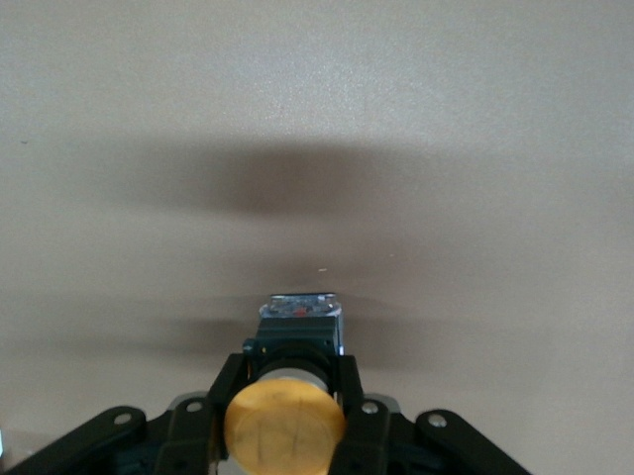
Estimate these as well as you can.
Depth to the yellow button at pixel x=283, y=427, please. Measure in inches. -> 4.5 in or so.
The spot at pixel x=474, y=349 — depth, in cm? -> Somewhere near 19.3 cm.
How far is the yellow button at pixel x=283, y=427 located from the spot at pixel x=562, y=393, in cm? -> About 16.4 cm, straight-line.
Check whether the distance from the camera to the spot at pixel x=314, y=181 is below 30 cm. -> yes
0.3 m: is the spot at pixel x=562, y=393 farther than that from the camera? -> no
